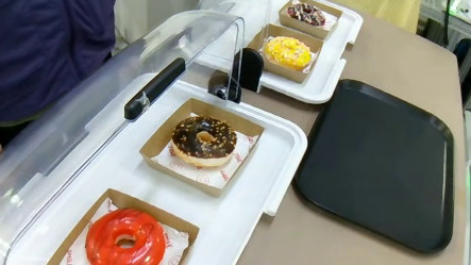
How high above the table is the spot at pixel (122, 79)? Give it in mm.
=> 175
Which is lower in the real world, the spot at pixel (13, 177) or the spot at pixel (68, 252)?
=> spot at pixel (68, 252)
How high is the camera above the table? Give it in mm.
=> 421
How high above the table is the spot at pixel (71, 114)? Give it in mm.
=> 169
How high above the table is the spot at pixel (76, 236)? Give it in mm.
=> 19
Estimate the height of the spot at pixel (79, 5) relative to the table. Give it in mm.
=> 154
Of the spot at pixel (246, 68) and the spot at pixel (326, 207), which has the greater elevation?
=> spot at pixel (246, 68)
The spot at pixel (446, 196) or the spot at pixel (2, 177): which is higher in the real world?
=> spot at pixel (2, 177)
